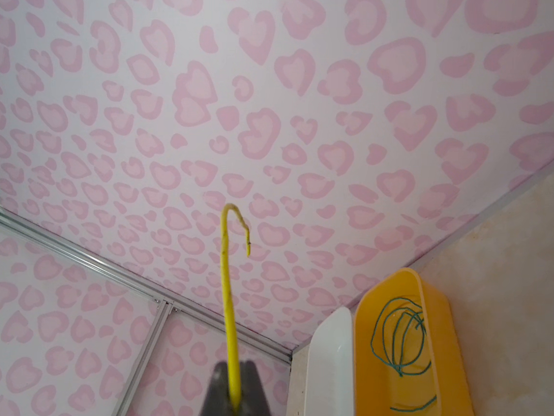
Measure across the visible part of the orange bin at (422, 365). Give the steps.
Real size ≈ 16.6 cm
Opposite edges: (354, 382), (461, 357)
Apparent size = √((461 − 354)² + (382 − 357)²) = 110 px
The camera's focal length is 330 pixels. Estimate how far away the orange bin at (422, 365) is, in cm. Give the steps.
Distance = focal length × real size ÷ apparent size = 330 × 16.6 ÷ 110 = 49.8 cm
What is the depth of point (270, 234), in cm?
71.5
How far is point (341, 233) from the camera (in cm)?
65.5
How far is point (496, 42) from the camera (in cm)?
39.7
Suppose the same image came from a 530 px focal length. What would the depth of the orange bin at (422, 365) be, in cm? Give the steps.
Distance = focal length × real size ÷ apparent size = 530 × 16.6 ÷ 110 = 80.0 cm
